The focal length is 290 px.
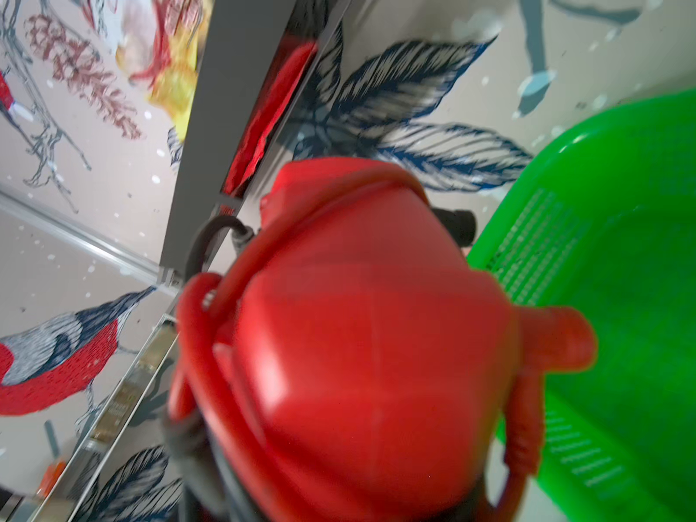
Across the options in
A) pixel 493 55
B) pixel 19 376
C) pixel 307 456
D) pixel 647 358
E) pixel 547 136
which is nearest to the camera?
pixel 307 456

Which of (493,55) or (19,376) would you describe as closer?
(493,55)

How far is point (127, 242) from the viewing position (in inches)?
27.16

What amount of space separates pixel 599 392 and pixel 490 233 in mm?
154

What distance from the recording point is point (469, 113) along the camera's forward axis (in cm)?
34.6

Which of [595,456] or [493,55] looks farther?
[493,55]

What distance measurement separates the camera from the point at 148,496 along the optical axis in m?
0.600

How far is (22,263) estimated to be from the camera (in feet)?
1.988

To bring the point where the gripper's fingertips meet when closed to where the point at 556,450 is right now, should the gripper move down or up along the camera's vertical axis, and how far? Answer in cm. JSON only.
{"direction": "down", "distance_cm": 7.8}

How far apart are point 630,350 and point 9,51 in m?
0.813

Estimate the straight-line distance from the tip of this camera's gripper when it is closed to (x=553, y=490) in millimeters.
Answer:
182

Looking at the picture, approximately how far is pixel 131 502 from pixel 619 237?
2.990ft

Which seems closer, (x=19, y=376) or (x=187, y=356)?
(x=187, y=356)

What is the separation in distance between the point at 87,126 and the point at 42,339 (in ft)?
1.452

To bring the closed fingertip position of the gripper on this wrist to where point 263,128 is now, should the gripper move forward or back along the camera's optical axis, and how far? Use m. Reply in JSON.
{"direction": "forward", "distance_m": 0.119}

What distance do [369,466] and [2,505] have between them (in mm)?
740

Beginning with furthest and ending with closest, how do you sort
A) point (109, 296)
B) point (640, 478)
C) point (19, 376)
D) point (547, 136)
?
point (109, 296) → point (19, 376) → point (547, 136) → point (640, 478)

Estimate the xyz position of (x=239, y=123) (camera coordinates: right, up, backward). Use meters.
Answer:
(-0.077, 0.090, -0.201)

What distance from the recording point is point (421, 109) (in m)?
0.354

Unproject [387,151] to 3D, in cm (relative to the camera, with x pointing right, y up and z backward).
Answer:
(5.2, 13.9, -40.1)

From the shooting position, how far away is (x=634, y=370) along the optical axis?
0.248 m

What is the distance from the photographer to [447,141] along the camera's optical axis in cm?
37.4

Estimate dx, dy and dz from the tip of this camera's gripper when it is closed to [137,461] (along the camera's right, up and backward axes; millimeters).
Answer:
(-453, -356, -514)

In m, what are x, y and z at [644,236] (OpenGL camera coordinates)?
(0.273, 0.021, -0.288)

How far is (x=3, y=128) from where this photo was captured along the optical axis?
0.494m

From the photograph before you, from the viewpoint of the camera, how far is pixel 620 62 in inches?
11.34

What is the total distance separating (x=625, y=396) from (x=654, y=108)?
0.213 meters
